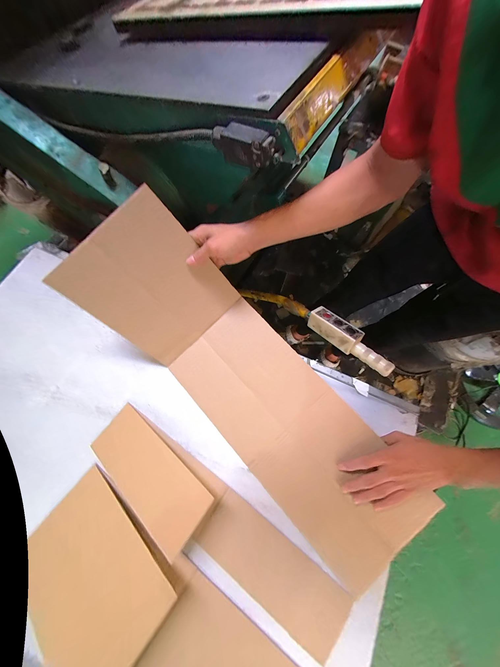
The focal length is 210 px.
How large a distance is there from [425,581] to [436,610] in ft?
0.29

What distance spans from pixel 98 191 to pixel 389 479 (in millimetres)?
807

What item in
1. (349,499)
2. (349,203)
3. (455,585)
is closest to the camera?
(349,203)

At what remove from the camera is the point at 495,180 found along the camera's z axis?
0.657ft

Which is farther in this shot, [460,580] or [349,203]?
[460,580]

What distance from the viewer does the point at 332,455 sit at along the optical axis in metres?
0.41

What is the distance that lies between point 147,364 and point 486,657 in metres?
1.88

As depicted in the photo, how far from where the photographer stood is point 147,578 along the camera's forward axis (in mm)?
319

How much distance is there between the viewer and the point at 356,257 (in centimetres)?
133.2

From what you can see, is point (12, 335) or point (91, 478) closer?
point (91, 478)

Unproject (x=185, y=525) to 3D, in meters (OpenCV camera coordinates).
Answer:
(-0.099, 0.293, 0.326)

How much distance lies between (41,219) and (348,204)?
80.27 inches

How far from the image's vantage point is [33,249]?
1.776 feet

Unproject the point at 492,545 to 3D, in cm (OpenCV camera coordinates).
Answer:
(120.0, 104.9, 105.7)

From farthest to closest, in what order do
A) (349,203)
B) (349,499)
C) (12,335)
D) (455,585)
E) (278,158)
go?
(455,585)
(12,335)
(349,499)
(349,203)
(278,158)

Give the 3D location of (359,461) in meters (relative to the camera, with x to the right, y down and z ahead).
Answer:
(0.200, 0.233, 0.390)

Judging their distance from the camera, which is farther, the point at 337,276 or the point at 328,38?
the point at 337,276

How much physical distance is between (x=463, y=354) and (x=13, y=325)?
1.34m

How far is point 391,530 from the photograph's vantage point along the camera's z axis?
373mm

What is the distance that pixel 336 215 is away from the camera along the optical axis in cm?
35.9

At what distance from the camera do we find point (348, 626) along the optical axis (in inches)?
13.99

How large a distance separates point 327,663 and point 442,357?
0.93 m

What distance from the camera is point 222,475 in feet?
1.35
